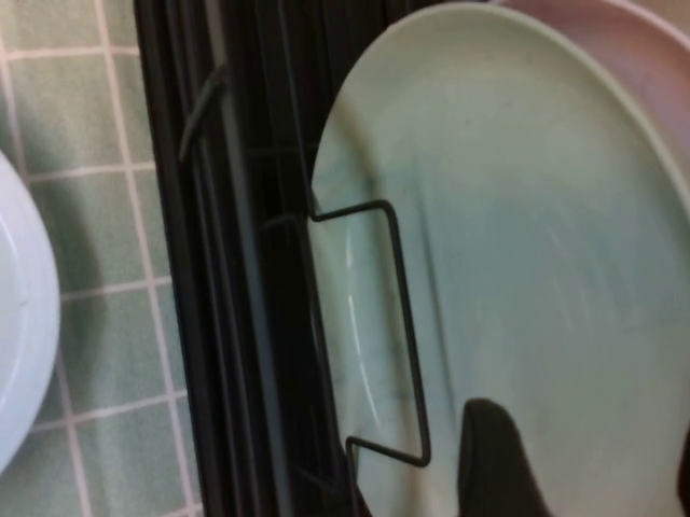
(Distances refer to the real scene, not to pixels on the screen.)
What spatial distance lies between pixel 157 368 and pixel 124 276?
0.133 feet

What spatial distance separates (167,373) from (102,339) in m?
0.029

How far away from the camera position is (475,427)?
0.100m

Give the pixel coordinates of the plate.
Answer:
[518,249]

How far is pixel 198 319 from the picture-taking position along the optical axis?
0.835ft

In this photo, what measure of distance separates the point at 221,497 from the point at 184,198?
0.385 feet

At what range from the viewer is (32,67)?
0.849 ft

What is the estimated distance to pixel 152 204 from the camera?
27.0cm

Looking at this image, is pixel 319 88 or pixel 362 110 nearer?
pixel 362 110

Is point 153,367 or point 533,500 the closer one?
point 533,500

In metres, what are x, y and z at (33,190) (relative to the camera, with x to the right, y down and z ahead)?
(-0.118, -0.030, 0.257)

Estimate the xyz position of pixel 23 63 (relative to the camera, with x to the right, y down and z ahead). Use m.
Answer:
(-0.123, -0.080, 0.258)

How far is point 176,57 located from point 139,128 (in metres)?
0.033

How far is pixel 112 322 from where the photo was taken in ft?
0.869

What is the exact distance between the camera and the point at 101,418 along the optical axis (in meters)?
0.260

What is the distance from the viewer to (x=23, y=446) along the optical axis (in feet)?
0.819

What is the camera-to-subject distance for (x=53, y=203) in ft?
0.850

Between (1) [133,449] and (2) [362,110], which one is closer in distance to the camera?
(2) [362,110]
